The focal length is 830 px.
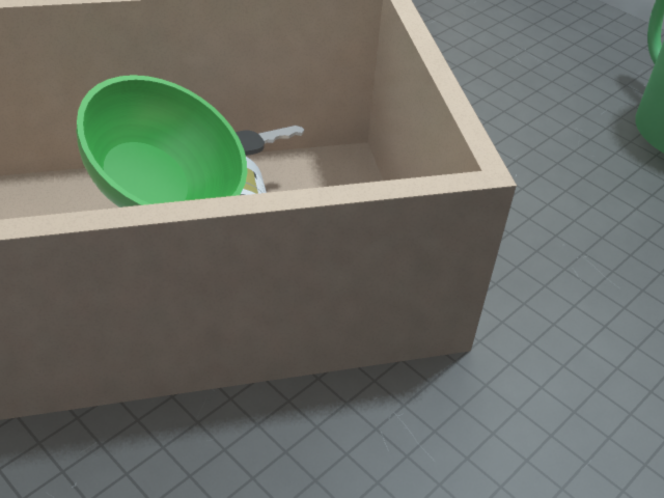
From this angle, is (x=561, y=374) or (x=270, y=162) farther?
(x=270, y=162)

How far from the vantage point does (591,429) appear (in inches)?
16.67

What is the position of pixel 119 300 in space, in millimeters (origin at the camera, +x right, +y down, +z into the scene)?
(-94, 23, 368)

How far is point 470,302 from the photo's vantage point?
0.42 metres

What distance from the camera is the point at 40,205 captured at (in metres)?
0.52

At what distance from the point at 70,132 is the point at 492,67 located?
1.098ft

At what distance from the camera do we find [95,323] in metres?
0.38

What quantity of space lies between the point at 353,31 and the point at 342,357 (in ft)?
0.69

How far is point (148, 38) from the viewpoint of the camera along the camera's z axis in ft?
1.60

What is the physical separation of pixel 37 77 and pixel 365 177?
213mm

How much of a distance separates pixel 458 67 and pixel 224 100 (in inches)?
8.68

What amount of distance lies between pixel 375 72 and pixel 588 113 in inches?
7.41

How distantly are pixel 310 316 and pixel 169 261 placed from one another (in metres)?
0.08

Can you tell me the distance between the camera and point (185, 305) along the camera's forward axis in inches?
14.96

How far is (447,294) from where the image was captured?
16.37 inches

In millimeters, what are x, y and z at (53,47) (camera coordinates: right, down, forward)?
(-161, -117, 480)

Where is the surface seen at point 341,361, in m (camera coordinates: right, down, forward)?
(0.005, 0.060, 0.437)

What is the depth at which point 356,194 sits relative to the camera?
1.184 feet

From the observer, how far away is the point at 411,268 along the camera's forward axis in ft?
1.30
